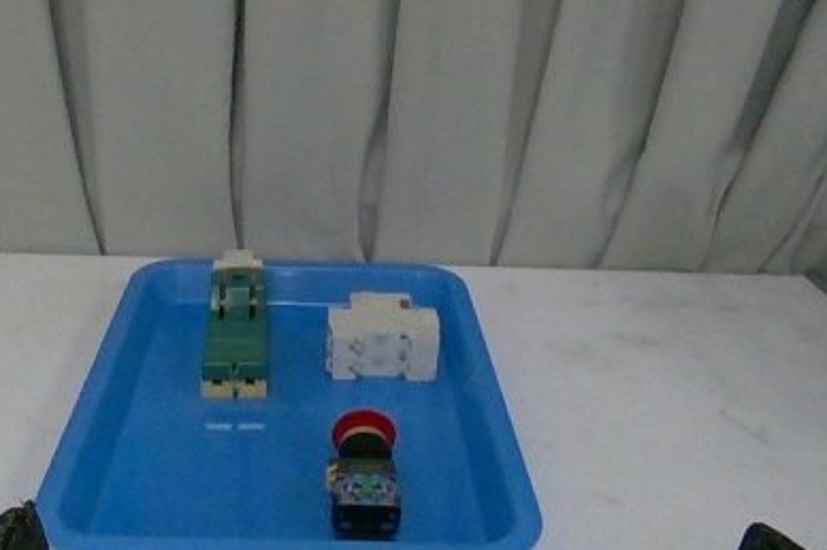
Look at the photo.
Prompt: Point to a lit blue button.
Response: not in this picture

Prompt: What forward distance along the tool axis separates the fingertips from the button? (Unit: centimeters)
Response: 28.6 centimeters

